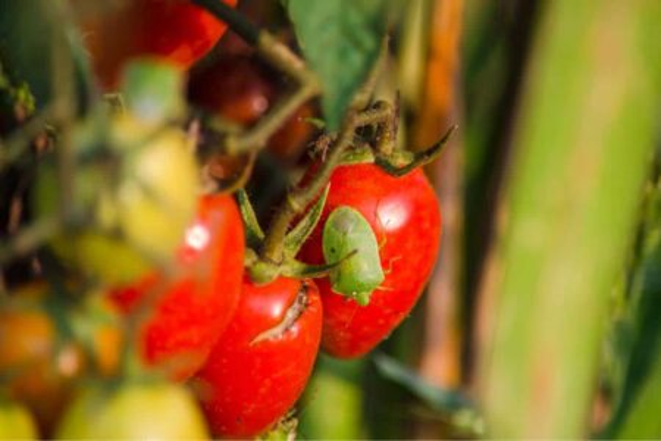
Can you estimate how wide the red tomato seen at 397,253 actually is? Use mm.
Around 21 millimetres across.
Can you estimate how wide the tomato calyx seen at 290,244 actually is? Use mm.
Around 17 millimetres across.
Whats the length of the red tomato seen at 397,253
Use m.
That's around 0.030 metres.
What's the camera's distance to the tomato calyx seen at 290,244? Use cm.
About 36.7 centimetres from the camera.
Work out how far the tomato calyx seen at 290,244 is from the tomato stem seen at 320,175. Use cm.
2.3 centimetres or so.
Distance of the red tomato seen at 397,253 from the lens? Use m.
0.390 metres, roughly.
